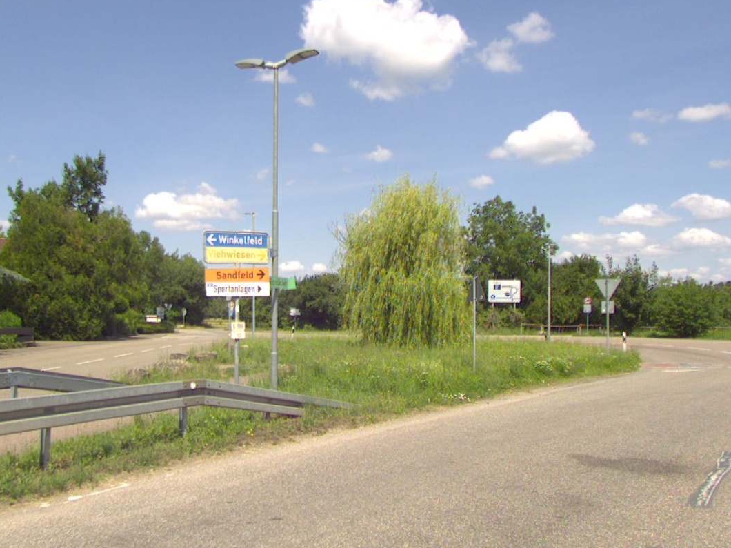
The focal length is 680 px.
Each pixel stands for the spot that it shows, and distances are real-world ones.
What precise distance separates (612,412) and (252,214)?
2797cm

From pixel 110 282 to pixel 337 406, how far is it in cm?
3583

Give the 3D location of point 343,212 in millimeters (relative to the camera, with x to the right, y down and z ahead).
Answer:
(-1333, -3367, 39850)

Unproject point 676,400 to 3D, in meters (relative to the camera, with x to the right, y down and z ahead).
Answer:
(5.94, 2.38, 14.35)

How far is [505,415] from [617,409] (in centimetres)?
235

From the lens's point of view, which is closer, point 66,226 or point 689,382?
point 689,382

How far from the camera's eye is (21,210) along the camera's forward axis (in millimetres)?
40883

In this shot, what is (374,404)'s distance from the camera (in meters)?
11.4

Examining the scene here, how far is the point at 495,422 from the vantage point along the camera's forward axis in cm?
1069

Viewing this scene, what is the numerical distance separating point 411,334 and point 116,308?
27.4 metres

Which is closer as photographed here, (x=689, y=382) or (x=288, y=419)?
(x=288, y=419)

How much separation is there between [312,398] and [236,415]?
1.64m

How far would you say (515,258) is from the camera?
8241 cm

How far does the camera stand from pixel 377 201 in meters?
40.2

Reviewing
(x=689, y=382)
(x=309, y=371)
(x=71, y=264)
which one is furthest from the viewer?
(x=71, y=264)

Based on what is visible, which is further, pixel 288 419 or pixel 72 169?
pixel 72 169

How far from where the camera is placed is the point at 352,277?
38242 mm

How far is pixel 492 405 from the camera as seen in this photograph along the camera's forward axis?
42.3 ft

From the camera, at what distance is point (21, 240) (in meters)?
40.5

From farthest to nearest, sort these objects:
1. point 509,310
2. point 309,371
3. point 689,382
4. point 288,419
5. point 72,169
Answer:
point 509,310
point 72,169
point 689,382
point 309,371
point 288,419

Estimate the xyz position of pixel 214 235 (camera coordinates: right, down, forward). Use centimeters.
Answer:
(-223, -56, 995)

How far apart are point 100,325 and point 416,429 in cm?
3906

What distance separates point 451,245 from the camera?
39.7 meters
